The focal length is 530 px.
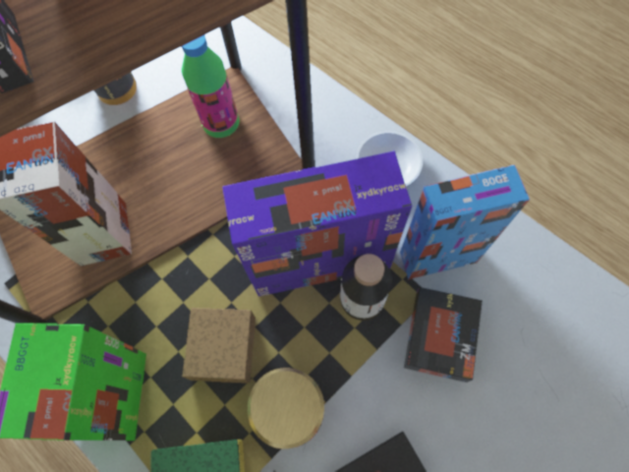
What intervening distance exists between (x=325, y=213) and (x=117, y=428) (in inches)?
12.50

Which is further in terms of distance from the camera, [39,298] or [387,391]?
[39,298]

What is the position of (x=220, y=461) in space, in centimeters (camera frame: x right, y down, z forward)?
(-10.0, 23.9, 55.6)

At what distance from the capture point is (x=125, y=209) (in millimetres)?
691

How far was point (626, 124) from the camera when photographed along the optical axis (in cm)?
158.0

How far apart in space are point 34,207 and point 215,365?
25.1 centimetres

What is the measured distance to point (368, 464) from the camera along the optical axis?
22.65 inches

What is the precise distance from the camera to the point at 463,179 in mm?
500

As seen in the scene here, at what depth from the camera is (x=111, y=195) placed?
2.120ft

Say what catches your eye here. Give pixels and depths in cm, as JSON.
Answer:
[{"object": "box", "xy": [219, 345], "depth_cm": 59.8}]

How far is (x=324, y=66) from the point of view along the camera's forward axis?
1.69 m

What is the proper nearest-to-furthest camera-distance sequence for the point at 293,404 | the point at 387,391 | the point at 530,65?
the point at 293,404 → the point at 387,391 → the point at 530,65

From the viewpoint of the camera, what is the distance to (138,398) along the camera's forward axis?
60.9cm

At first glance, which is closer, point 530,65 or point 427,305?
point 427,305

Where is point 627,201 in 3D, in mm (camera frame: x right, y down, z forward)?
(873, -97, 1492)

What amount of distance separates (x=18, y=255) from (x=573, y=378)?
0.70m

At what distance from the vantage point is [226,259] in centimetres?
67.8

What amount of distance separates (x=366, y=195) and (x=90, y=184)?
309 mm
